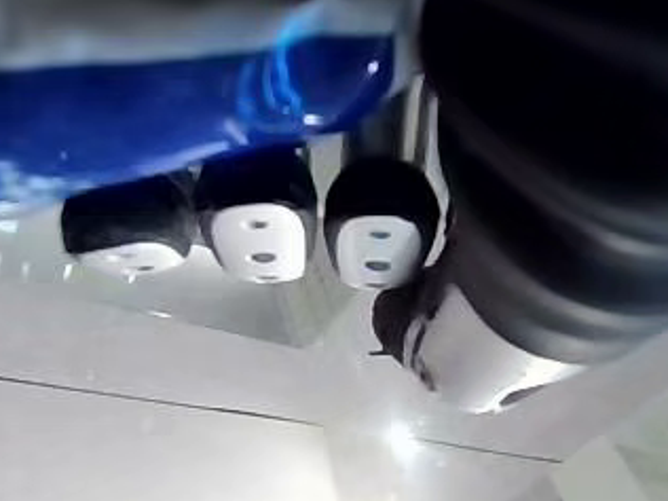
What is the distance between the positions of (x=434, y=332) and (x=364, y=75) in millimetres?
61

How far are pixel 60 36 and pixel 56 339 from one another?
2.926 feet

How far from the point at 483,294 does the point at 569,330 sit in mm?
12

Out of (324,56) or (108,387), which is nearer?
(324,56)

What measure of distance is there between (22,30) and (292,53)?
0.023 m

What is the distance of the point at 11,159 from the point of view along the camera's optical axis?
59 mm

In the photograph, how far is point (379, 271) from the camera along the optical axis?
12.5 centimetres

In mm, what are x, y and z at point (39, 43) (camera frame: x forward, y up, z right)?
(54, 17, -24)

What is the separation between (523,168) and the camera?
64mm

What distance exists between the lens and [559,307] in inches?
3.08

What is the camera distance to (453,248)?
9.0 cm

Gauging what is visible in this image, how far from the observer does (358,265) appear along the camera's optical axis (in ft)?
0.411

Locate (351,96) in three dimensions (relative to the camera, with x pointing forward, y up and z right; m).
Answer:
(0.066, 0.015, 0.002)

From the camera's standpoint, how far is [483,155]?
6.6 centimetres

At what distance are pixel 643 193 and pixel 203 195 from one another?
6.7 centimetres

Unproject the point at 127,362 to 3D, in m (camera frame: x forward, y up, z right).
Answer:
(0.933, -0.165, -0.302)

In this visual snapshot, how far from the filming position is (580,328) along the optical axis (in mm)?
81

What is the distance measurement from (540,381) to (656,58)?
0.069 metres

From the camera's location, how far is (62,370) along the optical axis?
0.907 m
